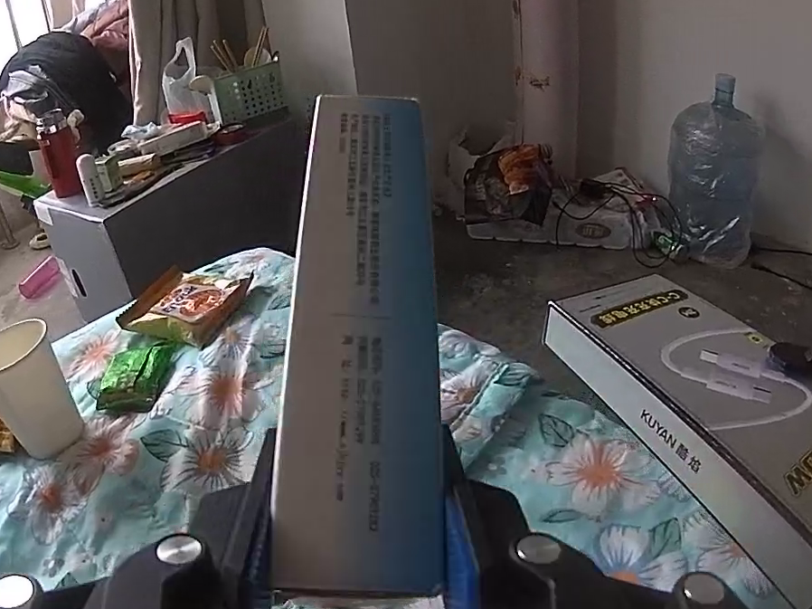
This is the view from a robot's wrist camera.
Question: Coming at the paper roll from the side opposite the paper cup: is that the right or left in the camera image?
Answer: Right

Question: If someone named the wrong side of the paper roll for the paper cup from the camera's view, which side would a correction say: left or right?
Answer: Left

